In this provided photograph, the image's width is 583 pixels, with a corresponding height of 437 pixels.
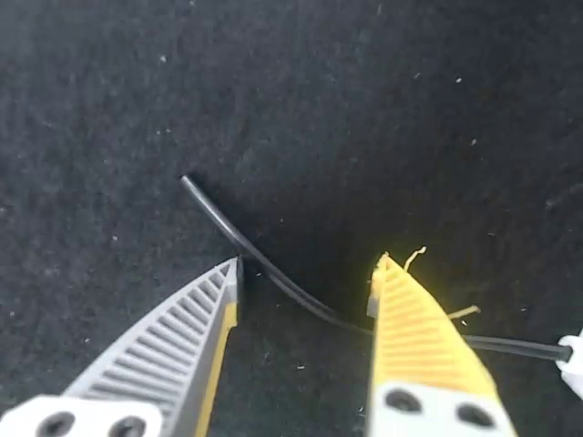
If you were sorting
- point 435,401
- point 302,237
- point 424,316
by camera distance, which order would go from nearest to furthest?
point 435,401 → point 424,316 → point 302,237

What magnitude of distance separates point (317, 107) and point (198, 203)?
42 millimetres

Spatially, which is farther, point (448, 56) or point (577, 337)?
point (577, 337)

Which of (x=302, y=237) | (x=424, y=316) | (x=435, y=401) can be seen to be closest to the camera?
(x=435, y=401)

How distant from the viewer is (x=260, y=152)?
11.2cm

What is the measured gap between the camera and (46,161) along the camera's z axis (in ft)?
0.360

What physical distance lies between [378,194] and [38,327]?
107 millimetres

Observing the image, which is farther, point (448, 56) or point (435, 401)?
point (448, 56)

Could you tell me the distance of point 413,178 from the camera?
0.385 feet

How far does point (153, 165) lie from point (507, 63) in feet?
0.321

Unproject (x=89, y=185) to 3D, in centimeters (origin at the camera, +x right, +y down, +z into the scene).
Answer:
(-5.1, -0.7, 11.2)

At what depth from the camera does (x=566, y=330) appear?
5.33 inches

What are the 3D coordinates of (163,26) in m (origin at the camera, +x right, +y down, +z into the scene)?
(-0.029, -0.046, 0.102)

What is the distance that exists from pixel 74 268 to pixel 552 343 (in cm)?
15.2

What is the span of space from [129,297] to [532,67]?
129 millimetres

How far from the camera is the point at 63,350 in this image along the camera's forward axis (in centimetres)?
12.6

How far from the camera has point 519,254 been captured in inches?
4.97

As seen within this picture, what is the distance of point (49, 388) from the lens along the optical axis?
0.129 m

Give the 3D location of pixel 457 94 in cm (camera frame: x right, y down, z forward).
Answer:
(4.7, -3.2, 11.1)

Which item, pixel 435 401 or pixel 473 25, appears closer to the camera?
pixel 435 401

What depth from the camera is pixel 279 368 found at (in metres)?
0.132

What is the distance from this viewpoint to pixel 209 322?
9.7 centimetres
